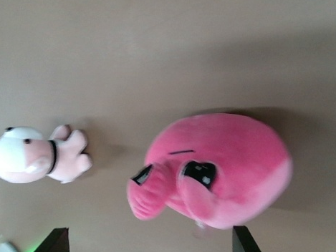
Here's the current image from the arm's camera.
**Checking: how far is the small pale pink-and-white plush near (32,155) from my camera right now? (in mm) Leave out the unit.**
514

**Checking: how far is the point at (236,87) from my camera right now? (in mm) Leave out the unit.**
390

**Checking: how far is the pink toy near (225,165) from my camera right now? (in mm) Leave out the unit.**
275

